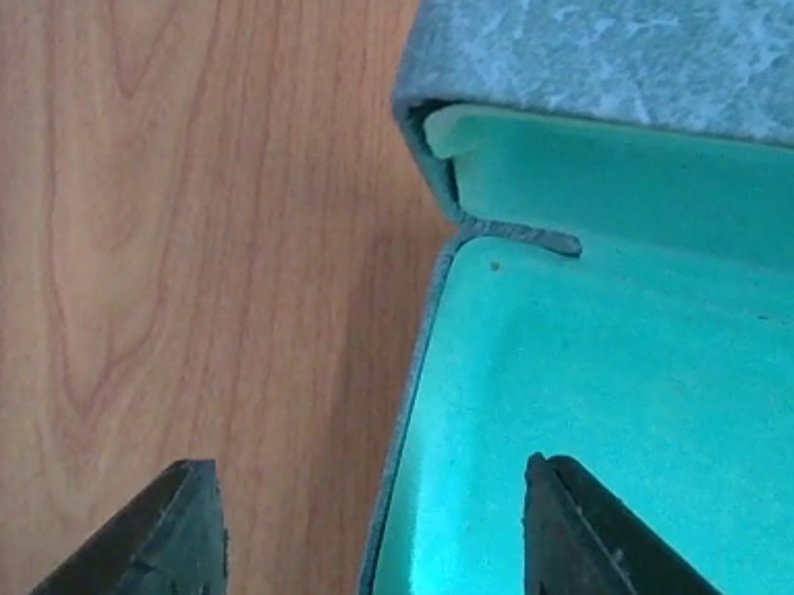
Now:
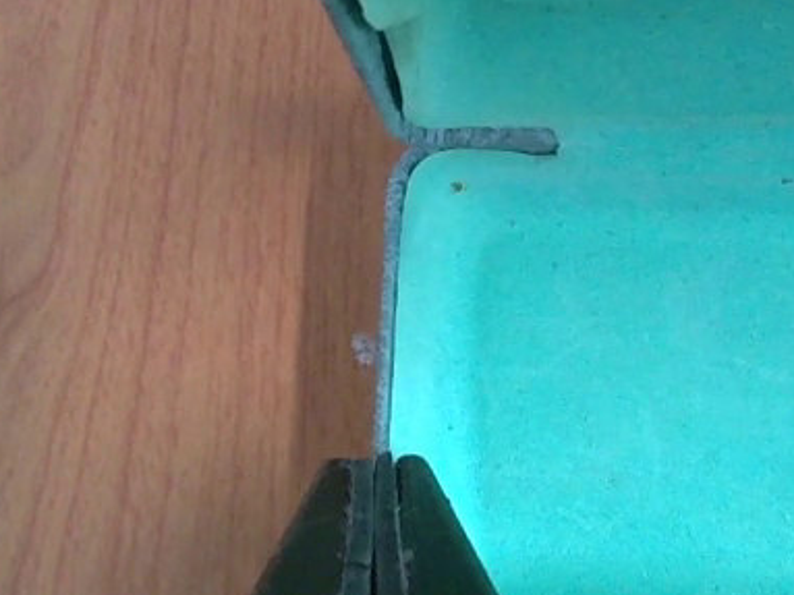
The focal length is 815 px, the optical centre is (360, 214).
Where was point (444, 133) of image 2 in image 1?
[491, 224]
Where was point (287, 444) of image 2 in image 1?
[353, 485]
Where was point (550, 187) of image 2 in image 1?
[574, 273]
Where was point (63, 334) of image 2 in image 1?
[164, 389]
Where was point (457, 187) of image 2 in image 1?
[494, 266]
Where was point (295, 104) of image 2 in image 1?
[359, 197]
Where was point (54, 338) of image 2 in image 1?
[157, 392]
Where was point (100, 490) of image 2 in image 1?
hidden
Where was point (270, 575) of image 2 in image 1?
on the gripper
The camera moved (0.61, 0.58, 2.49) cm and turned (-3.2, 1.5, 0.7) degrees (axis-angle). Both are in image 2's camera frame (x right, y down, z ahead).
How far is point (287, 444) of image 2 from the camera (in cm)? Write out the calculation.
In image 1: (353, 485)
Lens distortion: small
Corrected for the turn = (353, 485) rotated by (3.2, -1.5, -0.7) degrees = (335, 436)
Disparity in x = 335 - 287 = 48 px
Pixels from centre = 335 - 360 = -25 px
Depth = (focal length · move right - pixels from centre · move ahead) / disparity = (815 · 0.61 - (-25) · 2.49) / 48 = (497.15 - (-62.25)) / 48 = 559.4 / 48 = 11.7 cm
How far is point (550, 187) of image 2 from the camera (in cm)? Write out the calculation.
In image 1: (574, 273)
Lens distortion: small
Corrected for the turn = (574, 273) rotated by (3.2, -1.5, -0.7) degrees = (551, 225)
Disparity in y = 225 - 187 = 38 px
Pixels from centre = 225 - 214 = 11 px
Depth = (focal length · move down - pixels from centre · move ahead) / disparity = (815 · 0.58 - 11 · 2.49) / 38 = (472.7 - 27.39) / 38 = 445.31 / 38 = 11.7 cm
